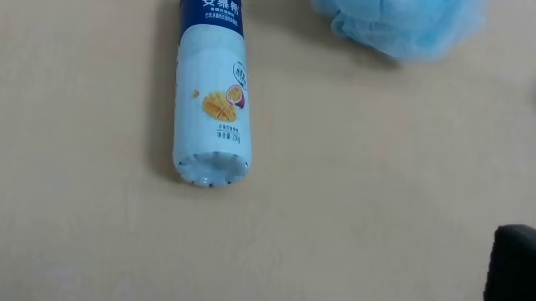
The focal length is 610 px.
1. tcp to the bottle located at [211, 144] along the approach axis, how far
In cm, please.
roughly 23.4 centimeters
